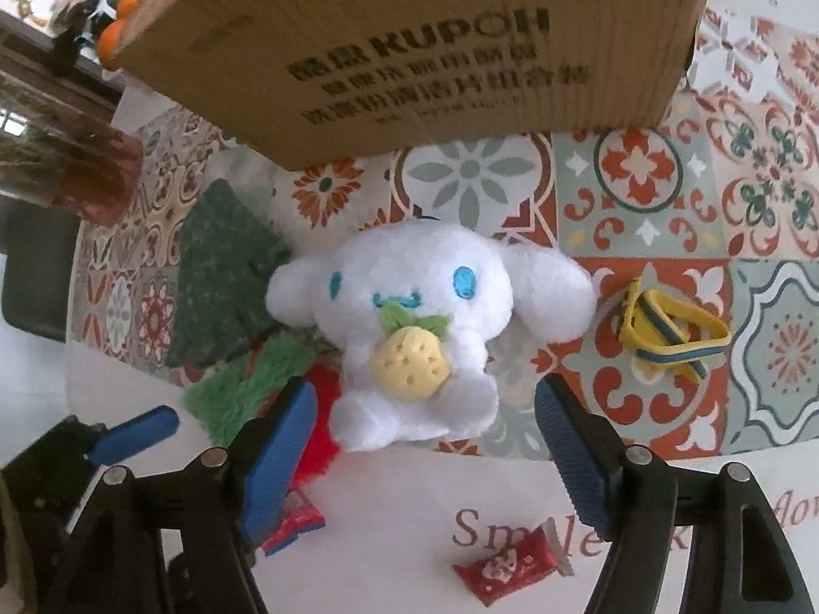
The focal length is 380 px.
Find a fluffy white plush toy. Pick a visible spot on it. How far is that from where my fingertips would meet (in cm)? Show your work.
Where the fingertips would meet: pixel (427, 384), depth ~ 12.9 cm
Fluffy white plush toy: pixel (413, 297), depth ~ 13.3 cm
Forward = object depth - fingertip depth = 13.3 - 12.9 = 0.4 cm
Right of the fingertips ~ -0.5 cm
Down from the fingertips ~ -3.1 cm
Distance = sqrt(forward**2 + right**2 + down**2) = sqrt(0.4**2 + (-0.5)**2 + (-3.1)**2) = 3.2 cm
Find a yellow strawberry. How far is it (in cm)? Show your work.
Position in the image: (410, 366)
Edges: (386, 390), (438, 338)
Size in the image = sqrt((438 - 386)**2 + (390 - 338)**2) = 74 px
Actual size ~ 2.6 cm
Distance = focal length * actual size / size in the image = 380 * 2.6 / 74 = 13.4 cm
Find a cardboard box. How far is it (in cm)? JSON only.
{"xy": [349, 8], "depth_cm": 10.0}
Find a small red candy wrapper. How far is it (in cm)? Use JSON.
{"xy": [521, 564], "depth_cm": 13.8}
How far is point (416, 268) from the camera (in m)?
0.134
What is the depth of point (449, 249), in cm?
13.6
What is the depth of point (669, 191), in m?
0.159
